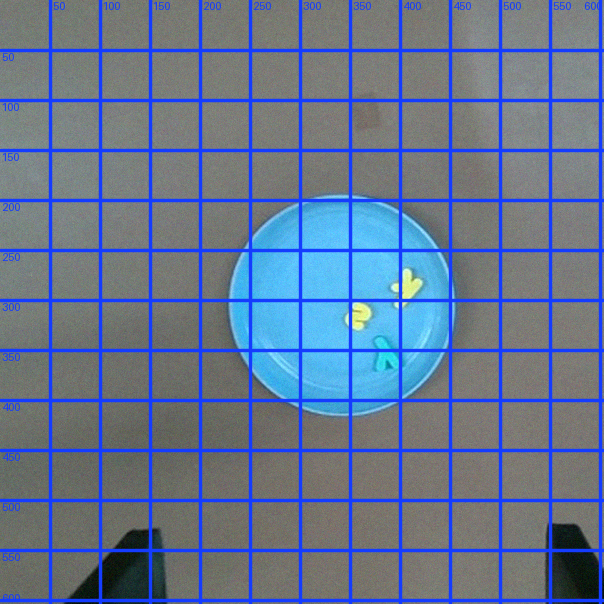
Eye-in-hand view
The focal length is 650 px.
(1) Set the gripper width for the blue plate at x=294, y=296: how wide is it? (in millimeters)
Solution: It measures about 200 millimeters.
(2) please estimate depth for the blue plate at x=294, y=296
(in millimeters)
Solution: The blue plate at x=294, y=296 sits about 586 millimeters away.
